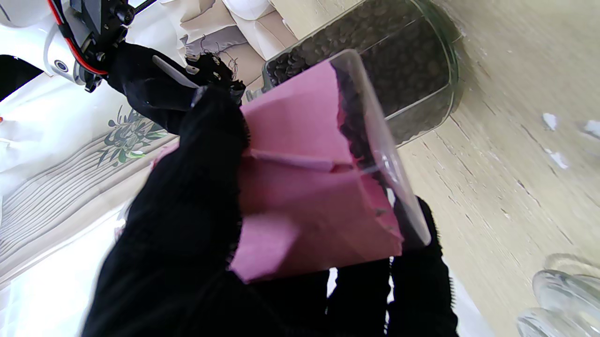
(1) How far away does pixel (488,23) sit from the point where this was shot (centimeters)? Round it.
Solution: It's about 14 centimeters away.
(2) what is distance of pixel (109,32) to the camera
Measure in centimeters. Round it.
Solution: Maybe 22 centimeters.
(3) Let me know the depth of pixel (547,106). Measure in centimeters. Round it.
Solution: Somewhere near 13 centimeters.
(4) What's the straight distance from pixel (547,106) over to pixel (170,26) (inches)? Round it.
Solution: Somewhere around 44 inches.
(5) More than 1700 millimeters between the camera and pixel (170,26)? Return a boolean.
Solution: false
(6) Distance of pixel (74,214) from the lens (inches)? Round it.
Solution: Its depth is about 26 inches.
